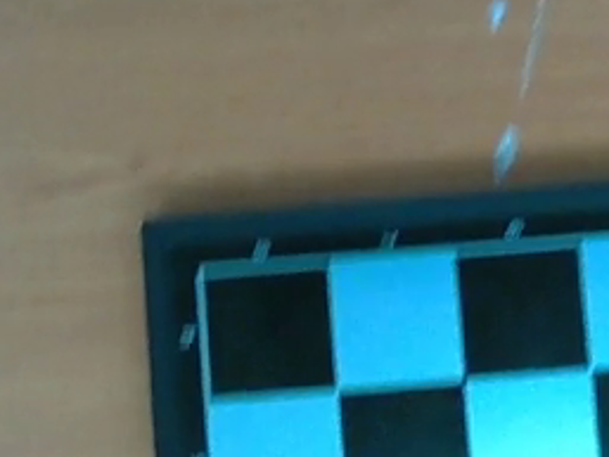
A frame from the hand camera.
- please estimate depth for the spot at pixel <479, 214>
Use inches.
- 9.0 in
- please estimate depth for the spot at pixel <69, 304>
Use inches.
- 10.2 in
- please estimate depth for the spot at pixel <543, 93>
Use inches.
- 9.6 in
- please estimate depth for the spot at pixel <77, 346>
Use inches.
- 10.1 in
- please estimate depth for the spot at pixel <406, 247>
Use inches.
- 9.1 in
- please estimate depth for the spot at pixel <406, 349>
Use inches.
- 9.1 in
